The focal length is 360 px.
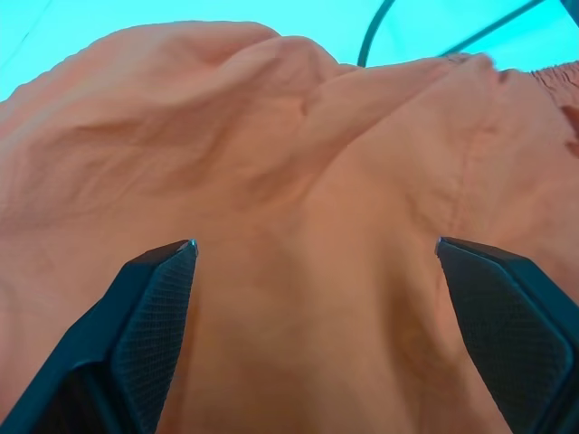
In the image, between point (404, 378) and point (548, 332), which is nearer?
point (548, 332)

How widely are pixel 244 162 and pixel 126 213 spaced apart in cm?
4.7

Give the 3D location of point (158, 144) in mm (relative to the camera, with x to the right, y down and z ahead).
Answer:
(-49, -28, 132)

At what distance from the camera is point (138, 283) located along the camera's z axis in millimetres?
70

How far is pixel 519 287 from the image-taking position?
0.069 meters

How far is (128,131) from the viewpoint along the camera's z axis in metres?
0.129

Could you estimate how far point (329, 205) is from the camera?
128 millimetres

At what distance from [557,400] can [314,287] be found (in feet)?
0.215

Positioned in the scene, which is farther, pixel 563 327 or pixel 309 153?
pixel 309 153

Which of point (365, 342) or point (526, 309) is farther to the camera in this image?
point (365, 342)

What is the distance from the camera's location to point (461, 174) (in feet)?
0.411

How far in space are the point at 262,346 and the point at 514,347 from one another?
0.214ft

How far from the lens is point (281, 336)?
108 mm

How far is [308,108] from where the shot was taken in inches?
5.87

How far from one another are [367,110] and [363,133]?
11mm

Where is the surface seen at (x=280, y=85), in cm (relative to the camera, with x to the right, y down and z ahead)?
(-0.4, -5.6, 15.0)

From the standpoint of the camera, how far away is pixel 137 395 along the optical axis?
0.064m

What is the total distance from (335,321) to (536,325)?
56 mm

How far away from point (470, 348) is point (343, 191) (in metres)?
0.065

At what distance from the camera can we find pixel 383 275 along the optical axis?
0.117 meters

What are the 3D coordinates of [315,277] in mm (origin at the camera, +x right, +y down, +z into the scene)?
(8, 19, 115)
